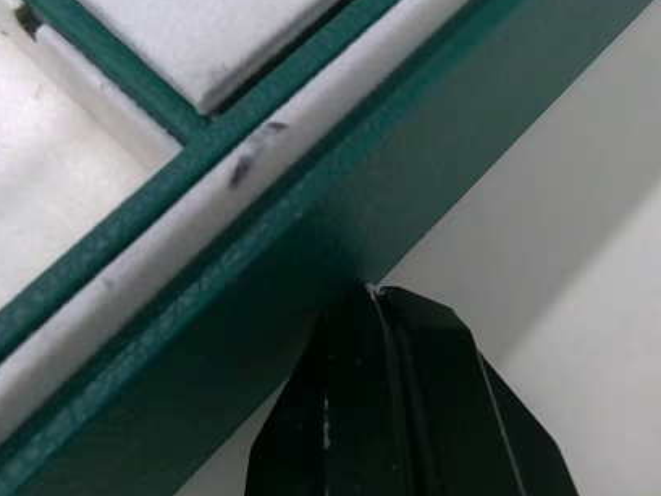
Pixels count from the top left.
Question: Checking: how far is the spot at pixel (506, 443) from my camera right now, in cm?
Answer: 6.3cm from the camera.

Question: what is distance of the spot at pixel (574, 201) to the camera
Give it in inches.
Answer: Depth: 4.4in.

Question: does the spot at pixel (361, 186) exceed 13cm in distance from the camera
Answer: No

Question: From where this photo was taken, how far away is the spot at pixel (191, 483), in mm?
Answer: Estimated at 96mm.

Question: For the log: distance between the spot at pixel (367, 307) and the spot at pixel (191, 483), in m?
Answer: I'd say 0.041m.

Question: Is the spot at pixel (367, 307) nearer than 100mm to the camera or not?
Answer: Yes

